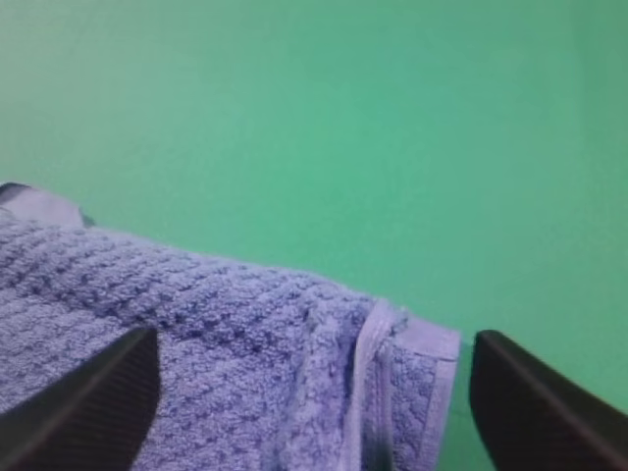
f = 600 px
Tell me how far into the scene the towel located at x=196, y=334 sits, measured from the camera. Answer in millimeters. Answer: 256 mm
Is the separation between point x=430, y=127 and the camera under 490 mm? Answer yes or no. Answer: yes
